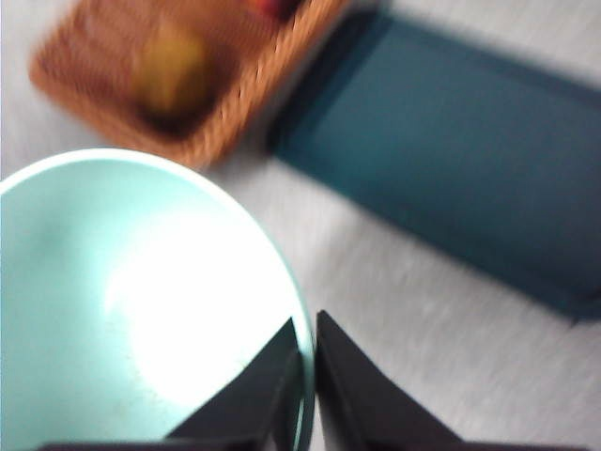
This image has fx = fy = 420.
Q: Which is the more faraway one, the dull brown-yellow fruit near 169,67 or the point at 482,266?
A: The dull brown-yellow fruit near 169,67
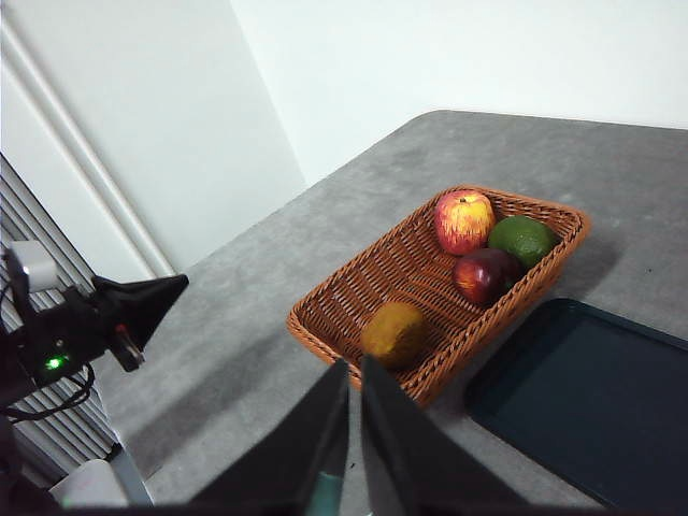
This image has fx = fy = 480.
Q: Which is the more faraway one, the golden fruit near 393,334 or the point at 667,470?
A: The golden fruit near 393,334
